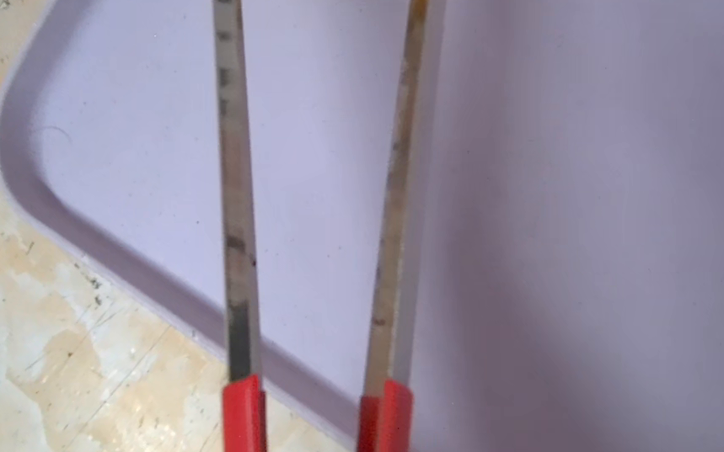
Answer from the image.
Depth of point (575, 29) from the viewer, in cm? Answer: 16.1
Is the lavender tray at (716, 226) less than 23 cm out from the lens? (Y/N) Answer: Y
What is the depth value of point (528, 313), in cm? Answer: 14.6
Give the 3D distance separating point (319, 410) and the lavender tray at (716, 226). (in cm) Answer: 10.5
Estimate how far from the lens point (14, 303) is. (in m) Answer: 0.171
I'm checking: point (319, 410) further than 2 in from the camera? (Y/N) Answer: Y
